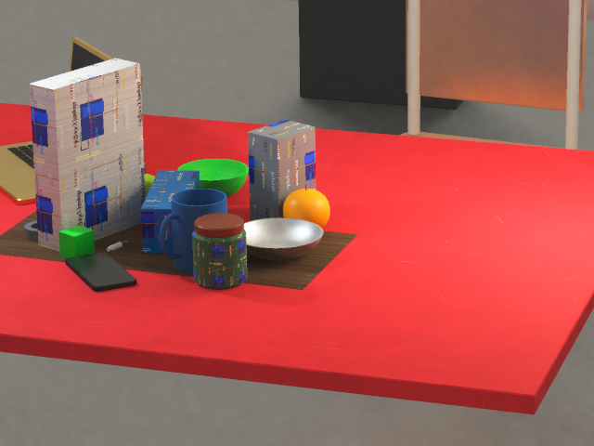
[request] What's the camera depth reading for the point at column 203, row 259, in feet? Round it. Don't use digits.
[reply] eleven feet
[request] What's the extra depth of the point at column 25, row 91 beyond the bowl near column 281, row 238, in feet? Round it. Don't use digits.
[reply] twelve feet
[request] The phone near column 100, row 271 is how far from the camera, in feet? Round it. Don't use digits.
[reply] twelve feet
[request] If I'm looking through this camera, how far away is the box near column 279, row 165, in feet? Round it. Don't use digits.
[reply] twelve feet
